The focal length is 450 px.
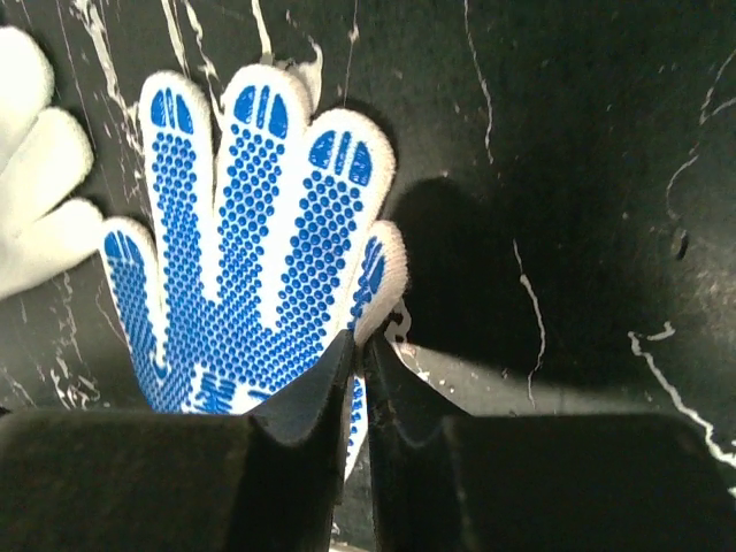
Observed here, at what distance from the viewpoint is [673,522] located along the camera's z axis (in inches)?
1.13

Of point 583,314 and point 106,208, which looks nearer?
point 583,314

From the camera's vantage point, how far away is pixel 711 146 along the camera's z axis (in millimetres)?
96

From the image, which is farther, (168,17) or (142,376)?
(142,376)

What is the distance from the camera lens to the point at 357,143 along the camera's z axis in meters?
0.126

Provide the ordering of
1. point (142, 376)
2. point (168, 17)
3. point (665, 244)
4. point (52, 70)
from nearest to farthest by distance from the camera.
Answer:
point (665, 244) → point (168, 17) → point (52, 70) → point (142, 376)

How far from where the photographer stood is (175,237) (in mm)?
169

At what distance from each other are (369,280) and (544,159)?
6.0 cm

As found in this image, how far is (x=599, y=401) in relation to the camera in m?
0.131

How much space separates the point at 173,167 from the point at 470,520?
0.158 meters

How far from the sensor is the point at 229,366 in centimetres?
18.3

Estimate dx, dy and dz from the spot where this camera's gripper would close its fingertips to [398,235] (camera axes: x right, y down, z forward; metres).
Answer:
(0.011, -0.033, -0.013)

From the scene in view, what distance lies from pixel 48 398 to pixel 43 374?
0.022 meters

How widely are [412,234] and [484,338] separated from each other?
39 millimetres

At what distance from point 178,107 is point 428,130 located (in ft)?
0.273

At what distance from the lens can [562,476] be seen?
0.030 metres

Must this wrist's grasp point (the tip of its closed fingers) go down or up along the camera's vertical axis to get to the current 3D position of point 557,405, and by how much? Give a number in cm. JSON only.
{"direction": "down", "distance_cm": 1.8}

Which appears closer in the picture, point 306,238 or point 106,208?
point 306,238

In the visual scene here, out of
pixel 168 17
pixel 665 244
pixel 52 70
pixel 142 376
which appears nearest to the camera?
pixel 665 244

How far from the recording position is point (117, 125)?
168 mm

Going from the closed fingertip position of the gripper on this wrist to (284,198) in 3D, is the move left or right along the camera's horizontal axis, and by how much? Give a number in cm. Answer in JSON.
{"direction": "left", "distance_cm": 2.4}

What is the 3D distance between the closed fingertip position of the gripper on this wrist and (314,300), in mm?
21

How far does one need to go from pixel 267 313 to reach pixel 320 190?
5.3 centimetres

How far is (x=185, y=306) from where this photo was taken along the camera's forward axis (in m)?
0.181

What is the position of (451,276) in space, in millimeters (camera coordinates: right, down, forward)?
(25, -1, 135)

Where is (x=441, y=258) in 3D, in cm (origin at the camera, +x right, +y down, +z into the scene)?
(2.1, -0.7, 13.4)

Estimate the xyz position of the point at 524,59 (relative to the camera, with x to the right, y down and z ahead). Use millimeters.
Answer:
(36, -52, 104)
